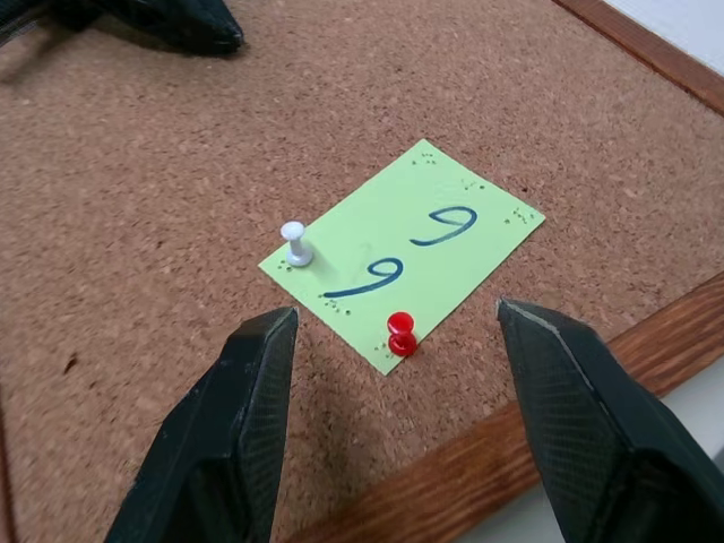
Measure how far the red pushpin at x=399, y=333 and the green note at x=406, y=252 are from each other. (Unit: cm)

About 2.9 cm apart.

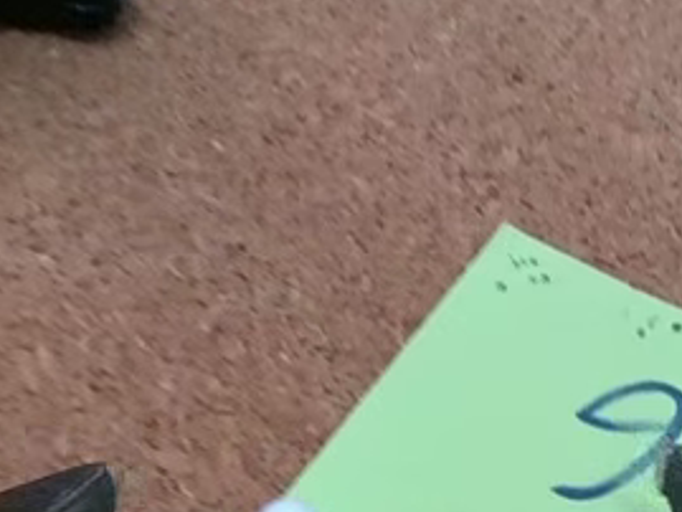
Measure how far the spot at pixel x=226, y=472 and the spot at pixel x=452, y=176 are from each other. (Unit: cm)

About 6.4 cm apart.

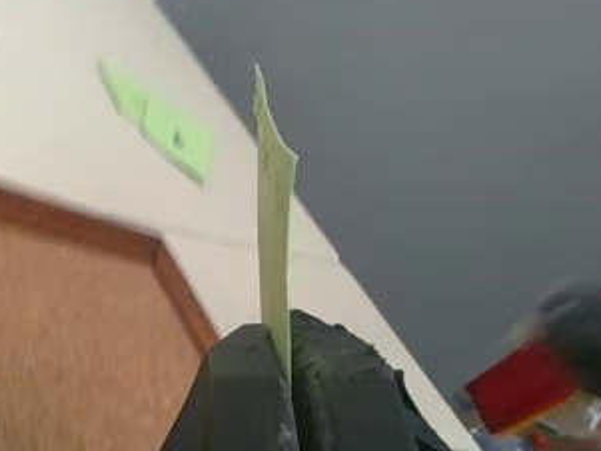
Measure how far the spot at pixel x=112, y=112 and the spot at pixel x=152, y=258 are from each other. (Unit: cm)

About 15.6 cm apart.

